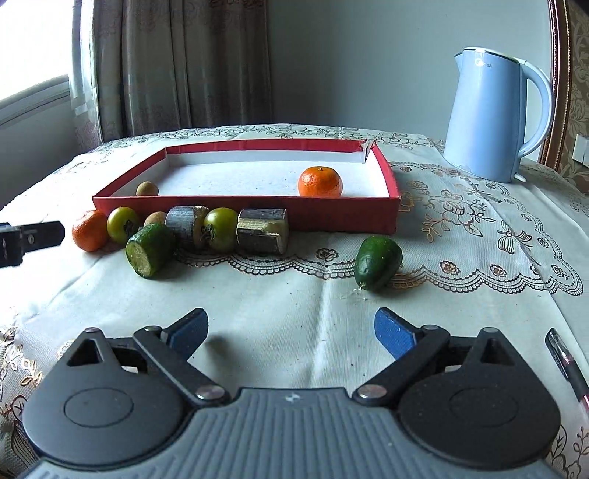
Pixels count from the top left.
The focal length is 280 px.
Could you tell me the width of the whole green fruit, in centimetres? 3 centimeters
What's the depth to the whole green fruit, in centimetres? 17 centimeters
